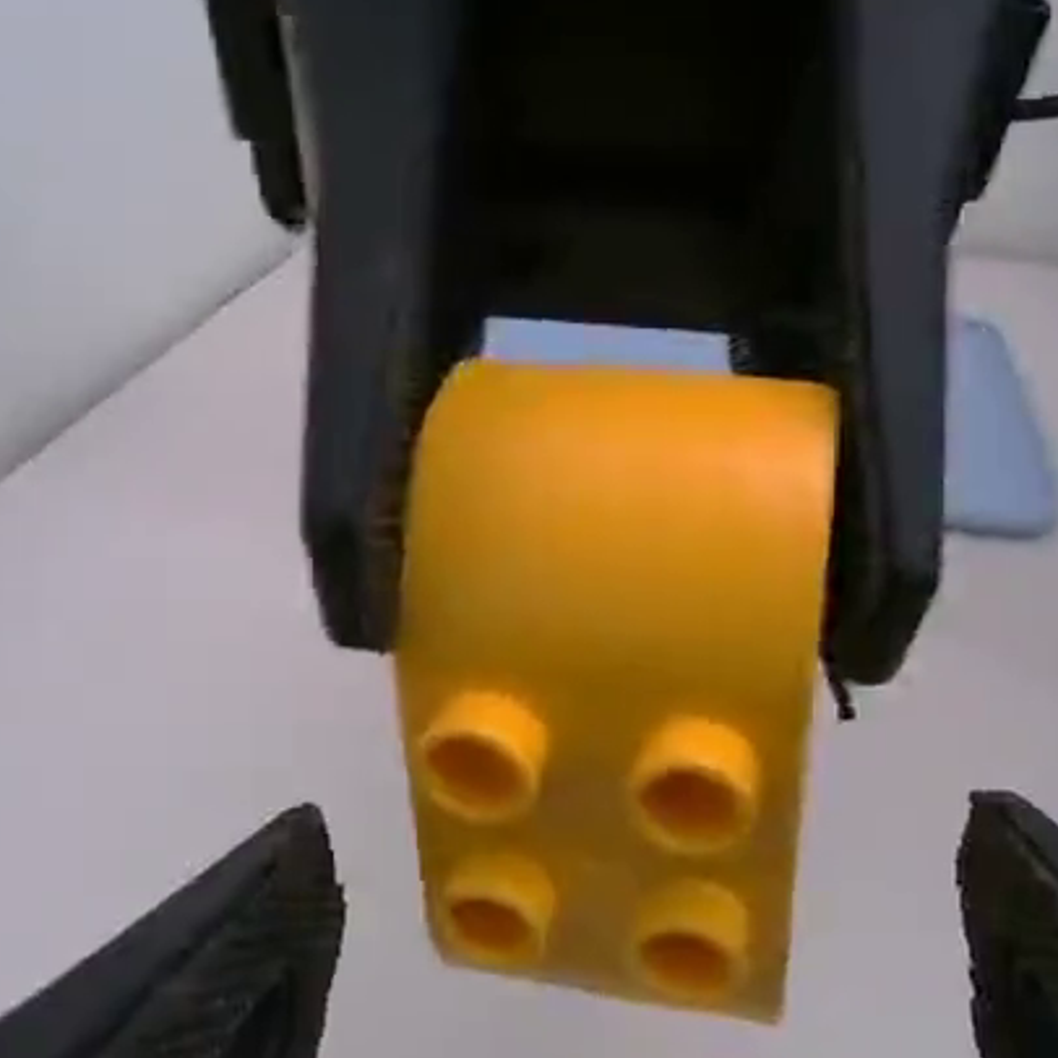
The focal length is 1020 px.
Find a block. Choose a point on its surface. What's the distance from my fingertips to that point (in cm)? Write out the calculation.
Where the fingertips would meet: at (652, 853), depth ~ 9.5 cm
Block: at (618, 629), depth ~ 7.0 cm
Forward = object depth - fingertip depth = 7.0 - 9.5 = -2.5 cm
Right of the fingertips ~ -0.2 cm
Down from the fingertips ~ -2.4 cm
Straight-line distance = sqrt(forward**2 + right**2 + down**2) = sqrt((-2.5)**2 + (-0.2)**2 + (-2.4)**2) = 3.5 cm
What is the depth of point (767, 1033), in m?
0.303
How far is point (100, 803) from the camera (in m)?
0.357
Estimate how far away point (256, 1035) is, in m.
0.080
